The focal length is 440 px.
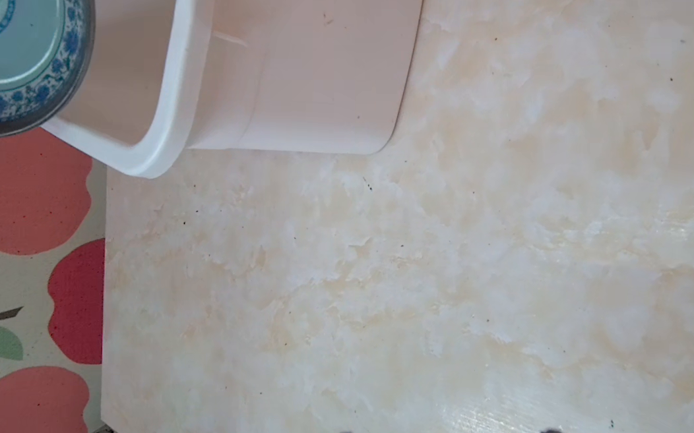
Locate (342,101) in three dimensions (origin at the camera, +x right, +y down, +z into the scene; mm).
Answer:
(0, -72, 301)

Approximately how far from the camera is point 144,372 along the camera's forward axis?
0.662 meters

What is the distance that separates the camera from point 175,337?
60.5 centimetres

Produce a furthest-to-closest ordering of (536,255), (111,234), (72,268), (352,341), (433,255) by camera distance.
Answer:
(72,268) > (111,234) > (352,341) > (433,255) > (536,255)

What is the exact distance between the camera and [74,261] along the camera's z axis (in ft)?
2.578

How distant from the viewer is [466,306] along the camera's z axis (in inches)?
12.10

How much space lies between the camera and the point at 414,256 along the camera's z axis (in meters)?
0.340

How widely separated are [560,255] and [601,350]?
0.058m

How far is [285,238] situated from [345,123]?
0.566ft

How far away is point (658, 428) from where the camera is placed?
219 millimetres

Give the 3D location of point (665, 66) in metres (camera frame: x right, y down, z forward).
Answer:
(0.176, -0.079, 0.212)

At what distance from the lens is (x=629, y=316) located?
0.228 metres

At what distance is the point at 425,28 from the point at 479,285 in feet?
0.609

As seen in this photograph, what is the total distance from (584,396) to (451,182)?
0.158 metres

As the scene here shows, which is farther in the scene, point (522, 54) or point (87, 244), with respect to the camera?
point (87, 244)

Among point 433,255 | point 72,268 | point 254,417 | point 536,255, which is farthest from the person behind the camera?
point 72,268

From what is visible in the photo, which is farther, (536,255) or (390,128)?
(390,128)

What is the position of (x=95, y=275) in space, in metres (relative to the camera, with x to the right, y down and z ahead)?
(-0.377, 0.086, 0.805)

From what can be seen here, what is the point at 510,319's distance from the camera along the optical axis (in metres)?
0.283

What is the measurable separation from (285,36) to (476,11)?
138mm

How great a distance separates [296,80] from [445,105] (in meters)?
0.112

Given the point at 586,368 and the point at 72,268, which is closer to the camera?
the point at 586,368

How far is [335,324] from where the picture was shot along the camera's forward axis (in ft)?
1.327
